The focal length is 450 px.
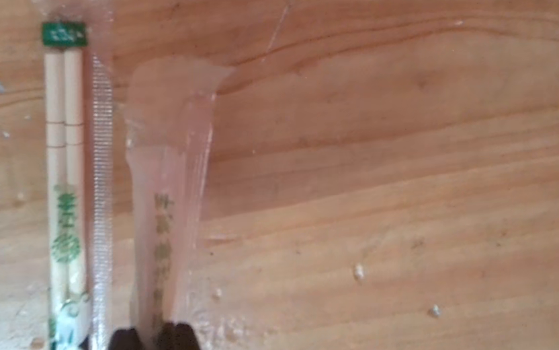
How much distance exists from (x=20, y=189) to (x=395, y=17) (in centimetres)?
11.7

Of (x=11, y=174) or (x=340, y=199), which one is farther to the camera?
(x=340, y=199)

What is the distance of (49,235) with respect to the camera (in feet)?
0.394

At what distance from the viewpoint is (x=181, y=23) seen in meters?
0.119

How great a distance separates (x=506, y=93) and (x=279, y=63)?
0.070 m

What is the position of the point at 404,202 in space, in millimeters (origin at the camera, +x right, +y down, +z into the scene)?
(35, 6, 154)

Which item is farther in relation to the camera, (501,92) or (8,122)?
(501,92)

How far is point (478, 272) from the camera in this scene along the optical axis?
0.551ft

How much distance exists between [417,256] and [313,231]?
34mm

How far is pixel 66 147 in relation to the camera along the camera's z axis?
4.49 inches

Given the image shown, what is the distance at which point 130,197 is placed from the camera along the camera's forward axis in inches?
4.92

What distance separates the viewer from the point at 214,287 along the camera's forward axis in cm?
14.0

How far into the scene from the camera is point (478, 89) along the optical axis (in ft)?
0.504

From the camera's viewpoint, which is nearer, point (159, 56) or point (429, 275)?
point (159, 56)

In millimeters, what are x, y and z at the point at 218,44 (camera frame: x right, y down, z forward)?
(-17, -34, 124)

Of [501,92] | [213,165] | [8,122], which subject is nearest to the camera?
[8,122]

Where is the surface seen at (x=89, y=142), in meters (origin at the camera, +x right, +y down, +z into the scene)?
(-0.052, -0.008, 0.117)

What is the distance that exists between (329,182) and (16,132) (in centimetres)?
9.1

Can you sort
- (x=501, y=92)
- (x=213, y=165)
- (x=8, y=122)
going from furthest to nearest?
(x=501, y=92), (x=213, y=165), (x=8, y=122)

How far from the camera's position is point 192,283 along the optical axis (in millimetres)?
137

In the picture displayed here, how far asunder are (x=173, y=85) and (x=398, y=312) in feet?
0.315

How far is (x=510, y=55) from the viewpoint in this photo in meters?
0.154

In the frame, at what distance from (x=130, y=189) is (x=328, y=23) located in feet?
0.236
